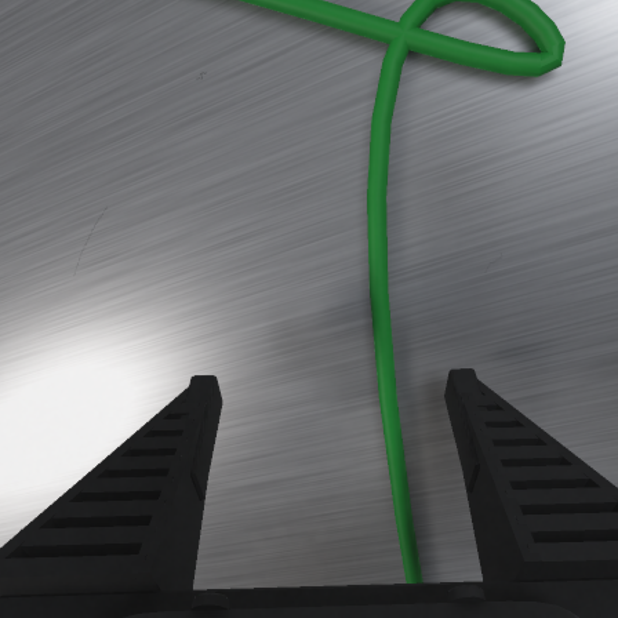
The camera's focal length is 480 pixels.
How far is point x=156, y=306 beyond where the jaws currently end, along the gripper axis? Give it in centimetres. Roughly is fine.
3 cm more.

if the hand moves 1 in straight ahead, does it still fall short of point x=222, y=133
yes

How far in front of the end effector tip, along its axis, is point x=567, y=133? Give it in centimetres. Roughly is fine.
3 cm forward.

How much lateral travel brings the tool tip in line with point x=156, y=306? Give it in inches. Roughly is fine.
Just about 2 in to the left.

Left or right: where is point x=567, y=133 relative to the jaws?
Easy: right.

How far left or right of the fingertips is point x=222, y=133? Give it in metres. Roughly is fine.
Just about 0.03 m to the left.

